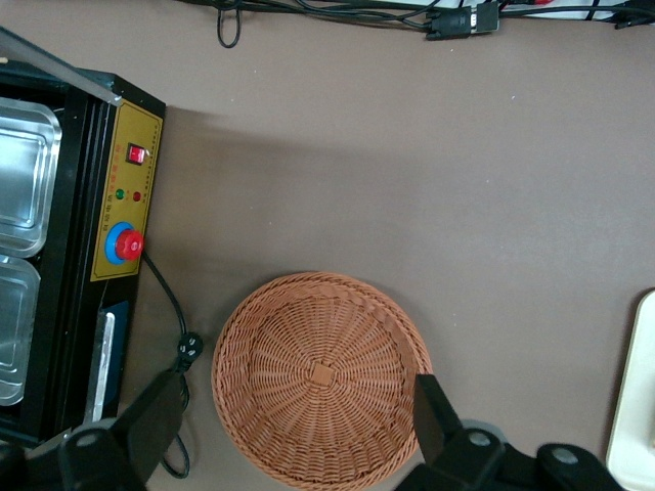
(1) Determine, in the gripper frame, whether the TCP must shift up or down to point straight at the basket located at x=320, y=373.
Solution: down
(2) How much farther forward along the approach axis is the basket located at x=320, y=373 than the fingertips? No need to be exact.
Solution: around 36 centimetres
